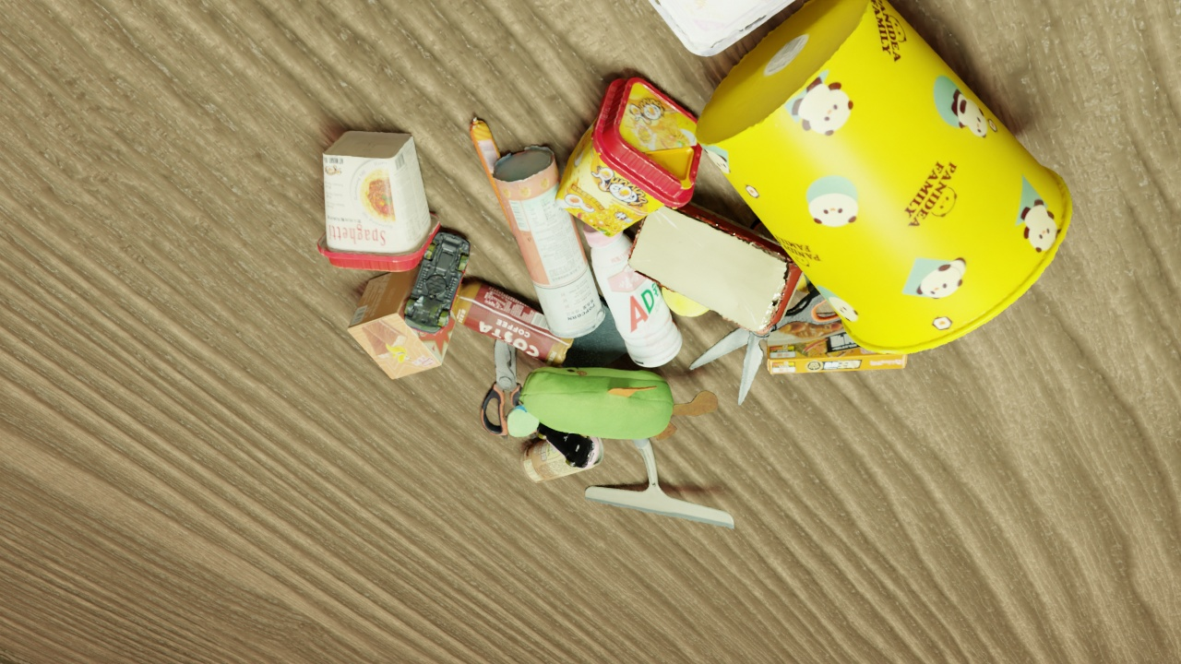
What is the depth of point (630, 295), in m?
0.944
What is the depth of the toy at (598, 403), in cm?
104.2
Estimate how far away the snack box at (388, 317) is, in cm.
103.8
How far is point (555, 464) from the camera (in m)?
1.181
